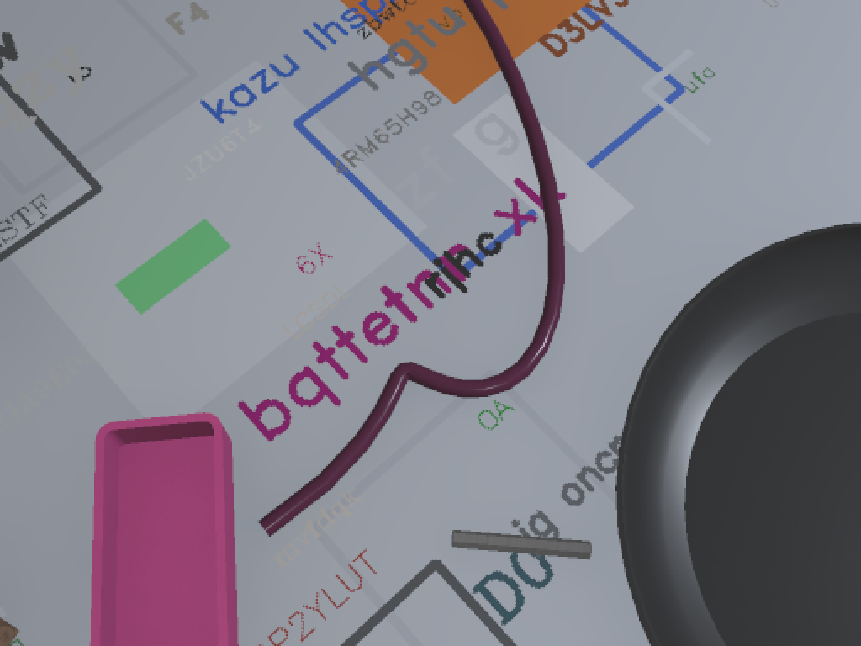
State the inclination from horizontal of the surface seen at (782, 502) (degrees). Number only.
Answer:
0
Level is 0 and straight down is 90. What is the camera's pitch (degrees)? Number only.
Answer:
67
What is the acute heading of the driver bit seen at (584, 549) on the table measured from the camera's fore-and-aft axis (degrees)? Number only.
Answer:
88
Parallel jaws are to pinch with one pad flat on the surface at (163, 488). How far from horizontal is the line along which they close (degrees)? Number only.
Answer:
90
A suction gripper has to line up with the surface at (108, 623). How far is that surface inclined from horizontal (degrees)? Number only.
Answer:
88
